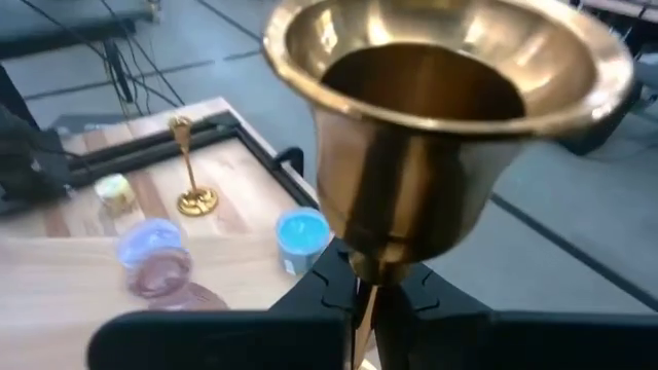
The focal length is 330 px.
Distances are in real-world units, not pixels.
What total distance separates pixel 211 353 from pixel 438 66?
72 mm

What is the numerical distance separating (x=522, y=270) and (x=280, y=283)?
1547mm

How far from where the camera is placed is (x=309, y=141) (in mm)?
2194

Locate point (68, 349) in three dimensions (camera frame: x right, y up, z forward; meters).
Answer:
(-0.204, -0.127, 0.256)

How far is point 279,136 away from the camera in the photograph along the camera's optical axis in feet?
7.229

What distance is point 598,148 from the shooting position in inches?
89.71

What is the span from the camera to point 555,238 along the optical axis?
1.661 m

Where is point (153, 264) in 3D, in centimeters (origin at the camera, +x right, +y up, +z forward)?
(-11.8, -5.2, 22.1)

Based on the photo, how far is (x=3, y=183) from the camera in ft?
1.676

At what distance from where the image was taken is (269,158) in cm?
65.0

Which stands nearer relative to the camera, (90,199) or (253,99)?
(90,199)

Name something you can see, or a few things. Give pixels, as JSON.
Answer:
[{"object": "shiny gold stemmed holder", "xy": [451, 122]}]

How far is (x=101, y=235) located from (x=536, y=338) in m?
0.610

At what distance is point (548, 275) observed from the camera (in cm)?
150.0

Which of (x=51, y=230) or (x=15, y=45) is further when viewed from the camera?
(x=15, y=45)

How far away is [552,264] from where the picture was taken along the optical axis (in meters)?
1.549

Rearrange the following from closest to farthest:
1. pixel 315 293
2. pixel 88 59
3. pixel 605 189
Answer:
pixel 315 293 < pixel 605 189 < pixel 88 59

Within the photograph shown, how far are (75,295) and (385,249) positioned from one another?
1.098ft
